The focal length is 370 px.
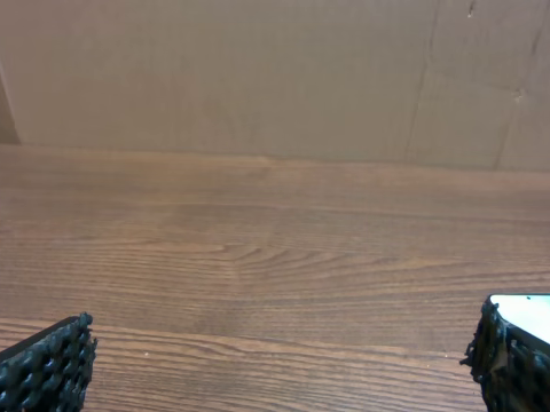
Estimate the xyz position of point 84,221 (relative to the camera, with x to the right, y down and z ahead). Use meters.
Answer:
(-0.227, 0.018, 0.441)

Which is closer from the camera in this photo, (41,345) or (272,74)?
(41,345)

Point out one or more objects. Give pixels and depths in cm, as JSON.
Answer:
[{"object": "cardboard wall", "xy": [272, 79], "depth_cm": 56.4}]

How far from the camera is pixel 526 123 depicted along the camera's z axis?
0.569m

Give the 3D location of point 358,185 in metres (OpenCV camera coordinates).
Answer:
(0.119, -0.029, 0.533)

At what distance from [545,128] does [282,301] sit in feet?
1.693

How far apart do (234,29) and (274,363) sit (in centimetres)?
45.5

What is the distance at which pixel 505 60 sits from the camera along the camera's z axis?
52.8 cm

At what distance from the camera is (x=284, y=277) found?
36.3cm

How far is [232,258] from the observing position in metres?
0.388

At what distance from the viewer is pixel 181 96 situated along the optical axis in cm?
58.8

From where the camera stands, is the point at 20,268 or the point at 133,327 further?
the point at 20,268

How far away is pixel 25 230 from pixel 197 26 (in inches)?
13.95

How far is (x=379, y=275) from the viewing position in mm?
369

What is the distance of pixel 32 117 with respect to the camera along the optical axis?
0.626m

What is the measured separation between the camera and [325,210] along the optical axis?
47.5cm

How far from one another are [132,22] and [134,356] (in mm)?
473

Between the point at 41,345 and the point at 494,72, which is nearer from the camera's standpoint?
the point at 41,345
